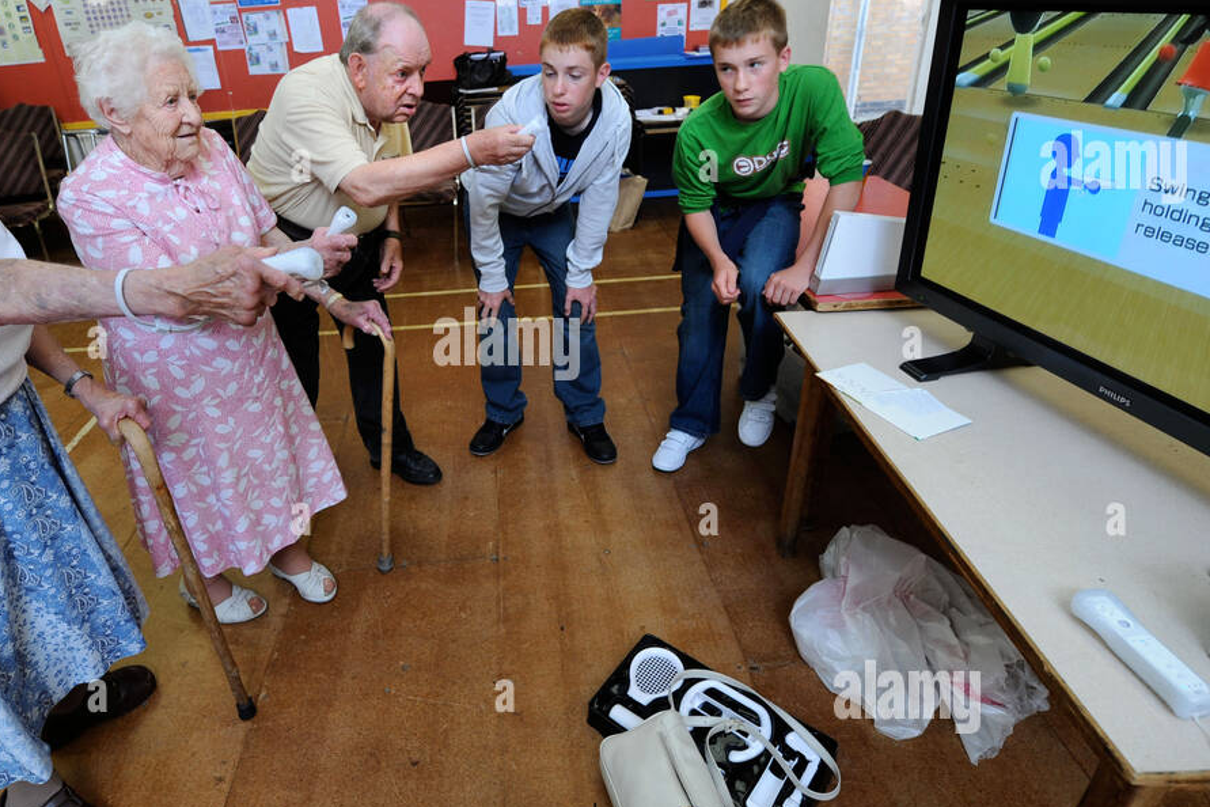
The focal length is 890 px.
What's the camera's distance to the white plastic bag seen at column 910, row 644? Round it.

5 ft

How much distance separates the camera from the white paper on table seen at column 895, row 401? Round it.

4 ft

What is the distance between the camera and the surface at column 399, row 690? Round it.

5 ft

